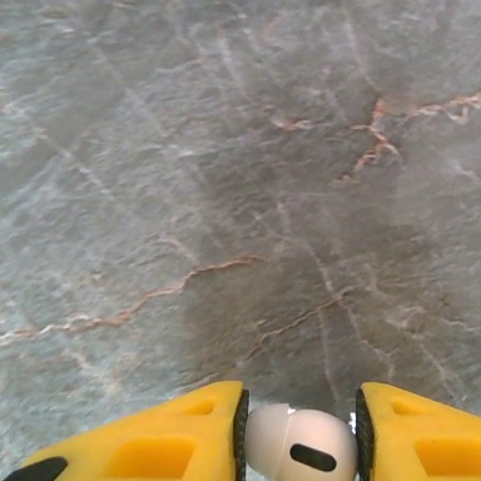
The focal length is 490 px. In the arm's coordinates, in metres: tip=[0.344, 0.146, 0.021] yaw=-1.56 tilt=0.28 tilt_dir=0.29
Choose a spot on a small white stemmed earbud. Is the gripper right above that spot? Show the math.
Small white stemmed earbud: pixel (303, 450)
Going straight down, the gripper lands at: (306, 405)
Error right in the image ~ 0.001 m
Error up in the image ~ -0.003 m
Image right, in the arm's axes = (cos(yaw), sin(yaw)) = (cos(-1.56), sin(-1.56)) = (0.011, -1.000)
Image up, in the arm's axes = (-sin(yaw), cos(yaw)) = (1.000, 0.011)
Move = error right * image right + error up * image up = 0.001 * (0.011, -1.000) + (-0.003) * (1.000, 0.011) = (-0.003, -0.001) m
Target = tip + move = (0.344, 0.146) + (-0.003, -0.001) = (0.341, 0.145) m
Length of the move = sqrt((-0.003)**2 + (-0.001)**2) = 0.003 m
Lined up (within 0.02 m)? 0.003 < 0.02, so yes
